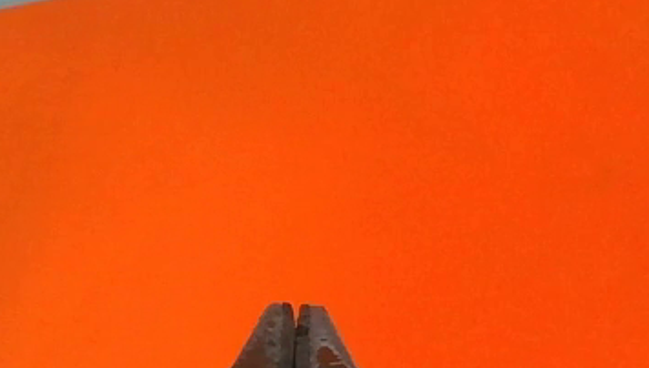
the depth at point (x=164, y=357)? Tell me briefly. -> 24.5cm from the camera.
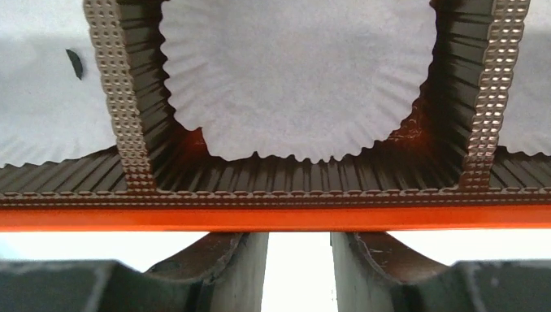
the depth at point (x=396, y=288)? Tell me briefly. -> 4.2cm from the camera.
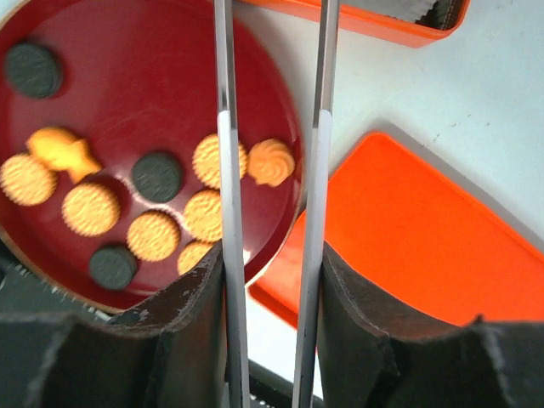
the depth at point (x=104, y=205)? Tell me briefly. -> 33.2cm from the camera.
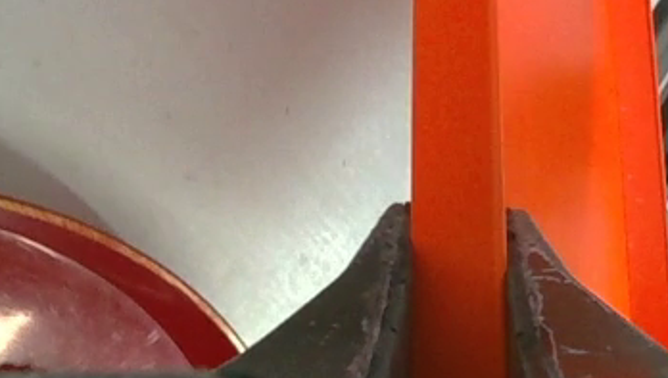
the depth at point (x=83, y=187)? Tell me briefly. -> 24.2cm from the camera.
